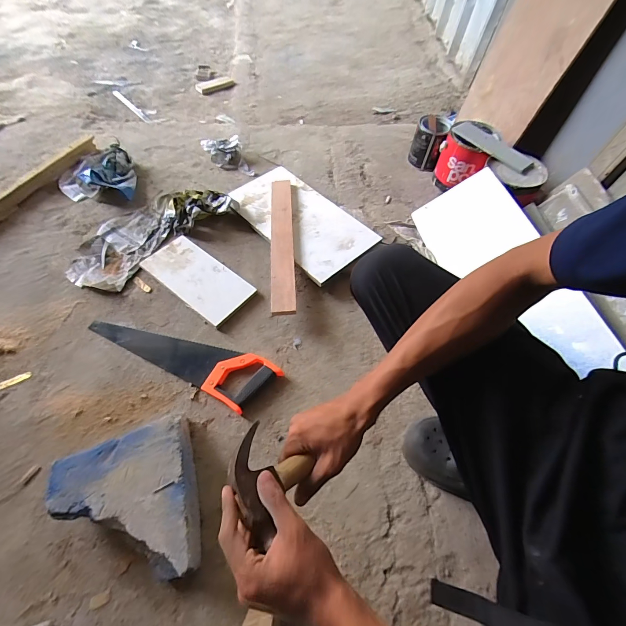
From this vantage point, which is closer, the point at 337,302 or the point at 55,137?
the point at 337,302

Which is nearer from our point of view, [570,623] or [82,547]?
[570,623]

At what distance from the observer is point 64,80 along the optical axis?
1266 millimetres

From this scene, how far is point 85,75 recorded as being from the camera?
1.27 m

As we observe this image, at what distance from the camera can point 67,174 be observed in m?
0.97

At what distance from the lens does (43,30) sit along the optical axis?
58.19 inches

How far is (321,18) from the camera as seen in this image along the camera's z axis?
1.80m

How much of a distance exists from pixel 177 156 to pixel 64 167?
12.59 inches

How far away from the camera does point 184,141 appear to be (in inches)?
43.21

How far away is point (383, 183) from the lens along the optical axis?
1.06 metres

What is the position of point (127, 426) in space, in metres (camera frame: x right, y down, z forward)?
(-0.357, 0.219, 0.638)

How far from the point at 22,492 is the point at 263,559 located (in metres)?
0.55

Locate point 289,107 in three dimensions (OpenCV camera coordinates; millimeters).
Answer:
(-92, -817, 1315)

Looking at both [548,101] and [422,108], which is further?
[422,108]

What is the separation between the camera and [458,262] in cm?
87.3

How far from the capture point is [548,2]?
0.94m

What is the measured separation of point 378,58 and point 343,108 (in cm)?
60.0

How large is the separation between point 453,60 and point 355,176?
1.18 meters

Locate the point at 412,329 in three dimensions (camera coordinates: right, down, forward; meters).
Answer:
(0.120, 0.019, 0.398)

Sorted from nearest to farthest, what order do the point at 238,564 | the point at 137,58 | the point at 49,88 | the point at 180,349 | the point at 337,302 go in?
the point at 238,564 → the point at 180,349 → the point at 337,302 → the point at 49,88 → the point at 137,58

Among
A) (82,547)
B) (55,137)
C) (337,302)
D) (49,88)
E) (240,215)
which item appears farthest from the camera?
(49,88)

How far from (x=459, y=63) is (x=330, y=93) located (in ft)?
2.57

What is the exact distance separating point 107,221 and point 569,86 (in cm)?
130.0
